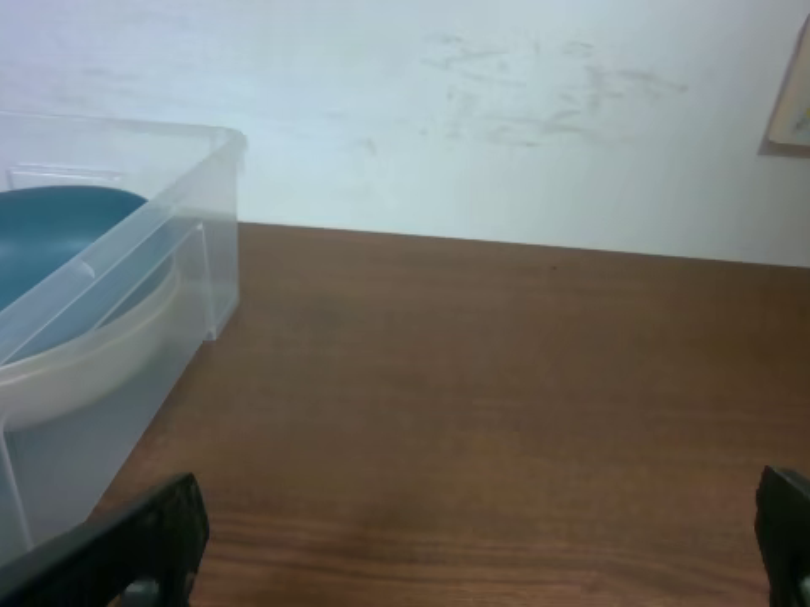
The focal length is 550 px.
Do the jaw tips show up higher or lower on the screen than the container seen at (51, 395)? lower
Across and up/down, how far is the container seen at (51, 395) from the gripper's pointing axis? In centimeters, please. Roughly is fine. 18 cm to the left and 6 cm down
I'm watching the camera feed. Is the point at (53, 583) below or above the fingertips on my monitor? below
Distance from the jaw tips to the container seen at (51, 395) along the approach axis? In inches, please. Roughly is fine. 5 in
